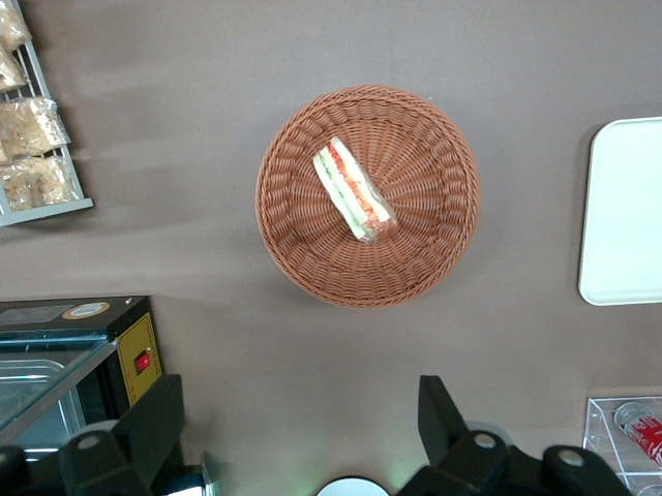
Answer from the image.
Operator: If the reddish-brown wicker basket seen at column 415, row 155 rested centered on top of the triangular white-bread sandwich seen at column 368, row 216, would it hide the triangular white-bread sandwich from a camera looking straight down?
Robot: yes
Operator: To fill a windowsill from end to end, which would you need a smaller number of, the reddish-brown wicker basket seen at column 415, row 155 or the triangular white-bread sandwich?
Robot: the reddish-brown wicker basket
